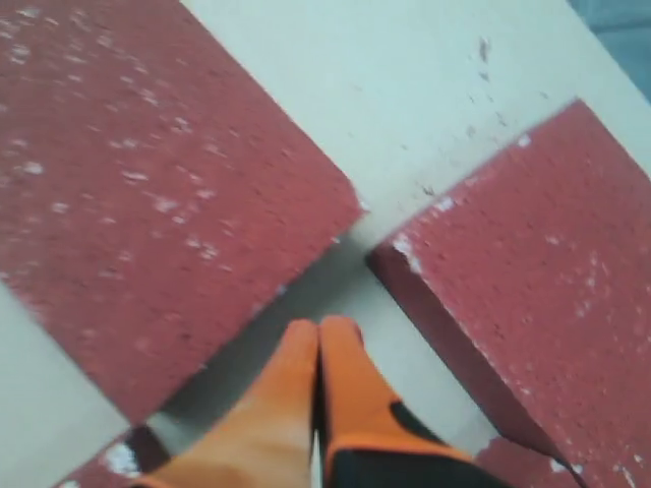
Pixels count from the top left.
- Is the separation between the brick located at x=521, y=275 and the tool tip below 90 mm?
- nope
